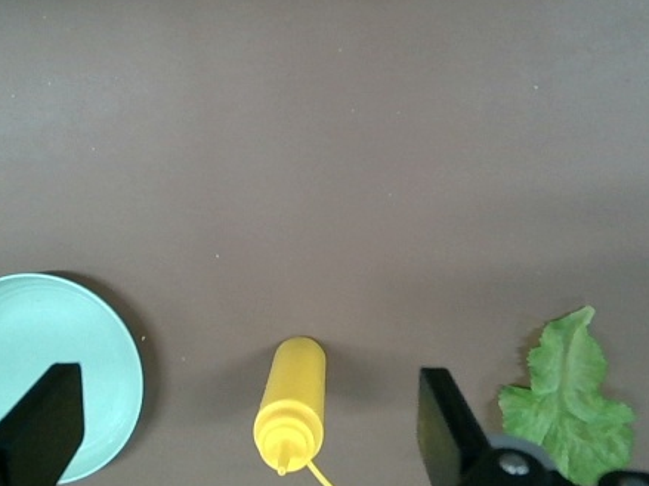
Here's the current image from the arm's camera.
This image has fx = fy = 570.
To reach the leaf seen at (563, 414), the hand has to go right.
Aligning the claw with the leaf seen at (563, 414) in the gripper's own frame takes 9.9 in to the right and 7.5 in down.
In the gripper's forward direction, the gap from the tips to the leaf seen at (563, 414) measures 12.3 in.
